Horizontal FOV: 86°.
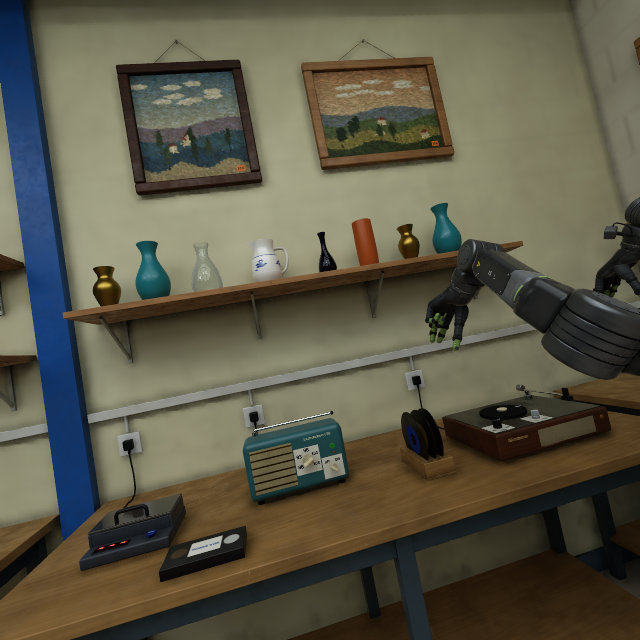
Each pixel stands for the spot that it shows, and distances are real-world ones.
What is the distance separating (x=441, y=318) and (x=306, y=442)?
1.893ft

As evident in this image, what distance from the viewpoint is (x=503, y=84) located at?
6.096ft

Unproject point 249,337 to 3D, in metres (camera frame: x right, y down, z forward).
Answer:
(-0.309, 0.077, 1.513)

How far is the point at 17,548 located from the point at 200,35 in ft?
7.086

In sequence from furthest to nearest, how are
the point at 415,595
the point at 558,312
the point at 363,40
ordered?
the point at 363,40 → the point at 415,595 → the point at 558,312

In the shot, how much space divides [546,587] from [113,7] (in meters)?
3.102

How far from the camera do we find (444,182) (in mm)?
1742

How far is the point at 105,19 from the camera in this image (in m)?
1.549

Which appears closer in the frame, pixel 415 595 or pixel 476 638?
pixel 415 595

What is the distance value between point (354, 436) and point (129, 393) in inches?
38.20

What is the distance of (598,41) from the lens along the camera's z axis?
73.85 inches

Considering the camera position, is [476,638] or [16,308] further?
[16,308]

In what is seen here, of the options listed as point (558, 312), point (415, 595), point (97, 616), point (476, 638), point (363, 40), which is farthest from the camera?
point (363, 40)

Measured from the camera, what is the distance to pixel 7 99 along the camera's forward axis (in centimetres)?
140.3

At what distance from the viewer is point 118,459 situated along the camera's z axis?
1.384 meters

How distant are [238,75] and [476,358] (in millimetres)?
1738

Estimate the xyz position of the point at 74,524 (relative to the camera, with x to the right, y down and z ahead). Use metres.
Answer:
(-0.922, 0.768, 1.294)

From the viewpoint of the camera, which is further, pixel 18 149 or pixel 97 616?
pixel 18 149

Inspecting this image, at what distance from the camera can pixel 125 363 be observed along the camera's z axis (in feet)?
4.668

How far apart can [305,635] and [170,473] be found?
0.841m

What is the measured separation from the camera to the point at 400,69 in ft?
5.735

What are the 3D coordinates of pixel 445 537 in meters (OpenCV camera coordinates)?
(0.317, 0.550, 0.871)

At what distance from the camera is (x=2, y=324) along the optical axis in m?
1.365
